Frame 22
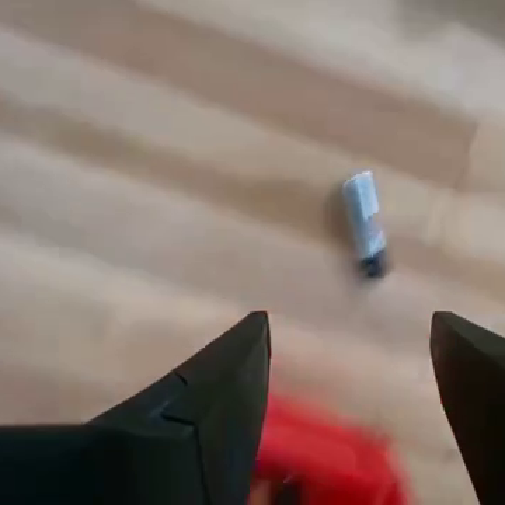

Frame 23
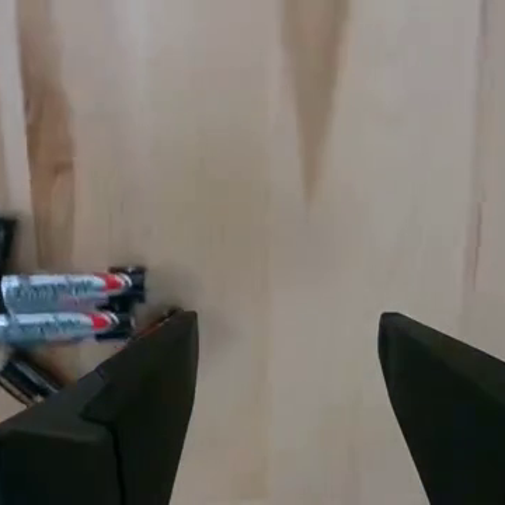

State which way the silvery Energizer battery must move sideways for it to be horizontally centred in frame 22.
left

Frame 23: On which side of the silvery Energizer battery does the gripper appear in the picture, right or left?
right

